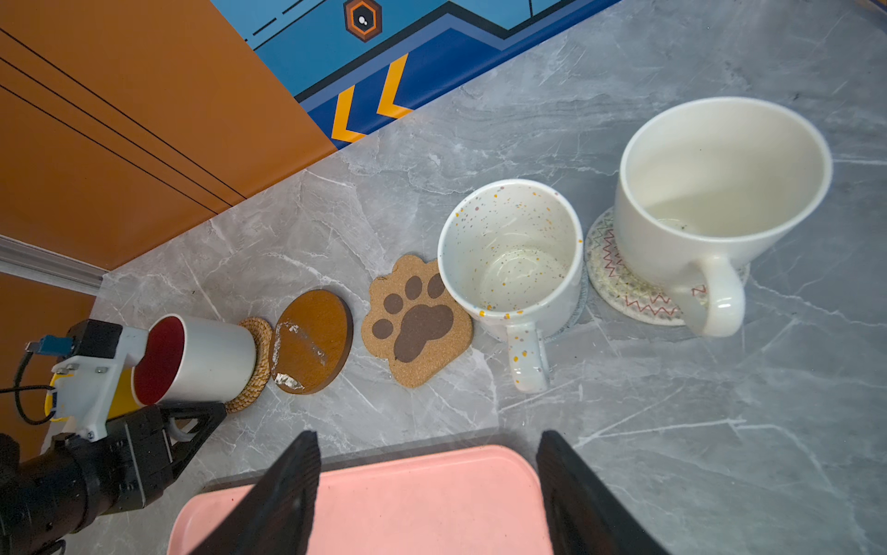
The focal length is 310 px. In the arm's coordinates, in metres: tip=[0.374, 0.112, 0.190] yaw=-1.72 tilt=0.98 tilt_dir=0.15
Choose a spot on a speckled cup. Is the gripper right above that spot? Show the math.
Speckled cup: at (509, 247)
Spot straight below the gripper: (523, 435)
Error right in the image ≈ 0.010 m, ignoring height (the point only appears left of the landing spot because of the viewpoint)
Error up in the image ≈ 0.142 m
Image right, in the arm's axes = (cos(yaw), sin(yaw)) = (cos(-1.72), sin(-1.72)) = (-0.149, -0.989)
Image up, in the arm's axes = (-sin(yaw), cos(yaw)) = (0.989, -0.149)
Move = error right * image right + error up * image up = 0.010 * (-0.149, -0.989) + 0.142 * (0.989, -0.149) = (0.139, -0.031) m
Goal = tip + move = (0.374, 0.112) + (0.139, -0.031) = (0.513, 0.081) m
Length of the move = sqrt(0.139^2 + (-0.031)^2) = 0.142 m
Lined up (within 0.02 m)? 0.142 >= 0.02, so no
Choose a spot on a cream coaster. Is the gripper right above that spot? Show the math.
Cream coaster: at (639, 299)
Spot straight below the gripper: (523, 435)
Error right in the image ≈ 0.100 m
Error up in the image ≈ 0.087 m
Image right, in the arm's axes = (cos(yaw), sin(yaw)) = (cos(-1.72), sin(-1.72)) = (-0.149, -0.989)
Image up, in the arm's axes = (-sin(yaw), cos(yaw)) = (0.989, -0.149)
Move = error right * image right + error up * image up = 0.100 * (-0.149, -0.989) + 0.087 * (0.989, -0.149) = (0.071, -0.112) m
Goal = tip + move = (0.374, 0.112) + (0.071, -0.112) = (0.445, 0.000) m
Length of the move = sqrt(0.071^2 + (-0.112)^2) = 0.133 m
Lined up (within 0.02 m)? 0.133 >= 0.02, so no
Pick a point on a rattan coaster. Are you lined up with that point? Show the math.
Rattan coaster: at (260, 328)
Spot straight below the gripper: (523, 435)
Error right in the image ≈ -0.304 m
Error up in the image ≈ 0.111 m
Image right, in the arm's axes = (cos(yaw), sin(yaw)) = (cos(-1.72), sin(-1.72)) = (-0.149, -0.989)
Image up, in the arm's axes = (-sin(yaw), cos(yaw)) = (0.989, -0.149)
Move = error right * image right + error up * image up = -0.304 * (-0.149, -0.989) + 0.111 * (0.989, -0.149) = (0.155, 0.284) m
Goal = tip + move = (0.374, 0.112) + (0.155, 0.284) = (0.529, 0.396) m
Length of the move = sqrt(0.155^2 + 0.284^2) = 0.324 m
Lined up (within 0.02 m)? 0.324 >= 0.02, so no
